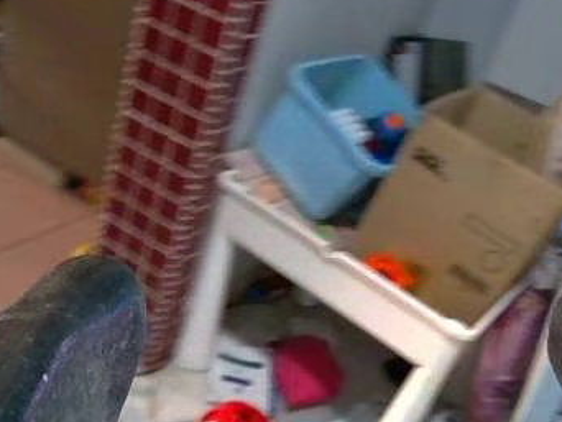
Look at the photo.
- Find how much deeper the surface at (x=202, y=312) is than the surface at (x=339, y=289) in this image. Answer in centimeters. Leave out the unit.
= 18.9
- How far is the surface at (x=502, y=296) from where the picture was taken in centimeters? Leave out the unit.
= 100.9
- distance the surface at (x=196, y=214) and the surface at (x=115, y=163)
Answer in centimeters. Leave out the unit.
= 15.9
- Say how far the surface at (x=202, y=312) is from the surface at (x=502, y=296). Answer in centimeters. Leave out the unit.
= 52.1
- Is the separation between the surface at (x=428, y=227) and the camera under 210 centimeters?
= yes
- For this image, determine the depth of the surface at (x=145, y=109). Answer in centimeters. Leave out the unit.
= 105.9
- What distance separates the surface at (x=339, y=289) from the surface at (x=428, y=227) in centimeters? Leave out the unit.
= 16.7
- Taking 59 centimeters as the threshold, is the surface at (x=115, y=163) beyond it from the camera?
= yes
